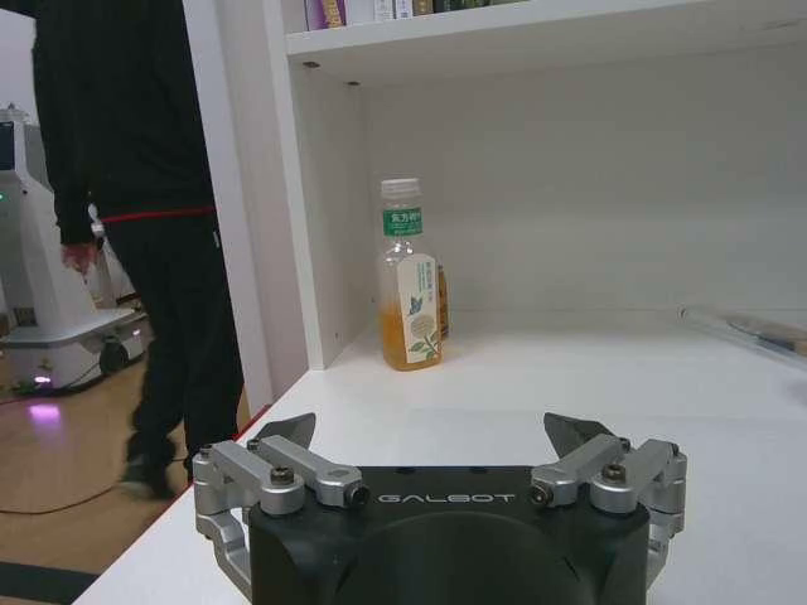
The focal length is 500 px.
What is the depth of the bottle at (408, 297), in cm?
53.2
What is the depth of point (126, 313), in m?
2.772
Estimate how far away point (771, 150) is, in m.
0.610
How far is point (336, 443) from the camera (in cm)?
41.1
